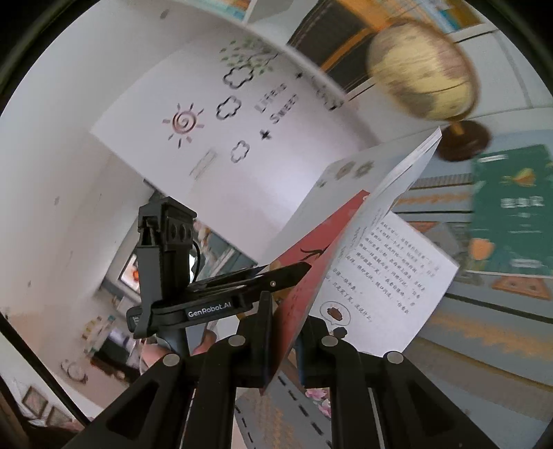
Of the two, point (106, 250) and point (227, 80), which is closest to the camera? Point (227, 80).
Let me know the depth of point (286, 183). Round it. Around 1.7 m.
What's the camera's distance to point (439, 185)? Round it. Around 0.3 m.
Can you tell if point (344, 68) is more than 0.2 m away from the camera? Yes.
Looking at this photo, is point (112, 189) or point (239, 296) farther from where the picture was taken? Point (112, 189).
